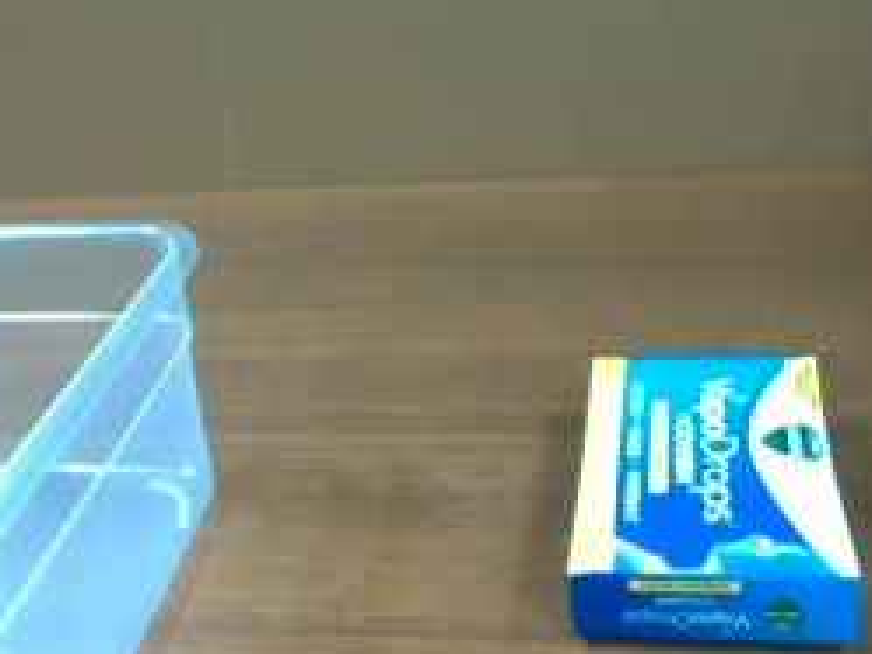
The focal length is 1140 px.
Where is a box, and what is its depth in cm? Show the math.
Pixel: (716, 561)
Edge pixels: (579, 500), (842, 500)
Span in the image = 842 - 579 = 263 px
True span ≈ 7.8 cm
Distance = focal length × true span / span in the image = 1140 × 7.8 / 263 = 33.8 cm
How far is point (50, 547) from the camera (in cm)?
28.4
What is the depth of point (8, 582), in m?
0.261
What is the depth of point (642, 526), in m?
0.333
